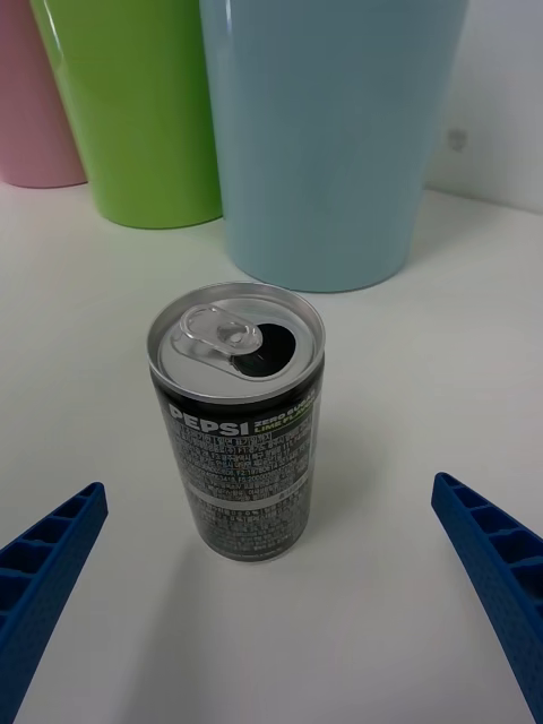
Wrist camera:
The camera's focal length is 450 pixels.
Can you estimate how far point x=468, y=252 is from the can at pixel x=240, y=421?

Approximately 30.9 cm.

Work out how far the can at pixel x=240, y=421 is from the camera's viewpoint.

The camera is 11.8 cm from the can at pixel x=240, y=421.

From where this photo was taken, how far away is the blue bin at pixel x=322, y=130?

24.4 cm.

